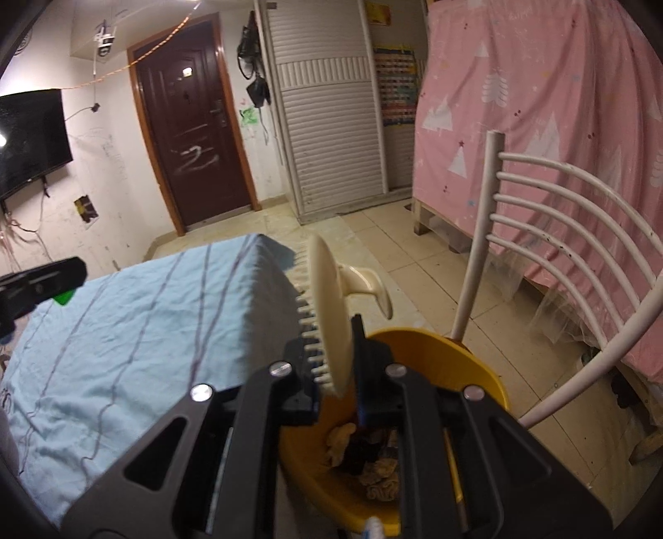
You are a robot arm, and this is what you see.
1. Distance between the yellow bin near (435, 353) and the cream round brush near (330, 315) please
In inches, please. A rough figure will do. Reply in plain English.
Straight line: 10 in.
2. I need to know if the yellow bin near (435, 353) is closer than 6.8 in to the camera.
no
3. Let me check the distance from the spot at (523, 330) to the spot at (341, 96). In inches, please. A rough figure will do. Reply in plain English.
My estimate is 71 in.
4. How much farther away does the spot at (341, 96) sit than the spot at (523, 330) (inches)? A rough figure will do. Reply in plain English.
It's 25 in deeper.
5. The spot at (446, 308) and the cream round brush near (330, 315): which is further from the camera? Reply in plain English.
That would be the spot at (446, 308).
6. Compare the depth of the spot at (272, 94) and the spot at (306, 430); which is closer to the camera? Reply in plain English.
Going with the spot at (306, 430).
